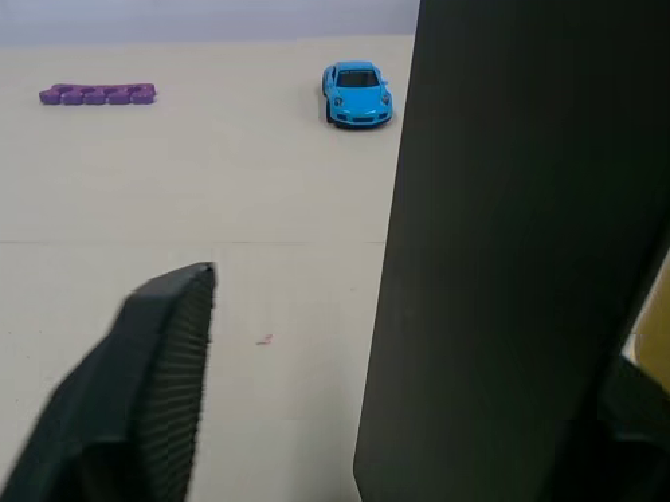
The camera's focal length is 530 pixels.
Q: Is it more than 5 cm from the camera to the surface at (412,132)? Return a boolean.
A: true
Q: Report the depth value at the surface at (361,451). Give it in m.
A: It's roughly 0.135 m from the lens.
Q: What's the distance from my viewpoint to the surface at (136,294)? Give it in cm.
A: The surface at (136,294) sits about 7.9 cm away.
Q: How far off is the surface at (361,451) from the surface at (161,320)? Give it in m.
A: roughly 0.082 m
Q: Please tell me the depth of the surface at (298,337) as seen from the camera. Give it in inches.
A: The depth is 7.8 in.
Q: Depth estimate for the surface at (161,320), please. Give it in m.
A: It's about 0.071 m away.
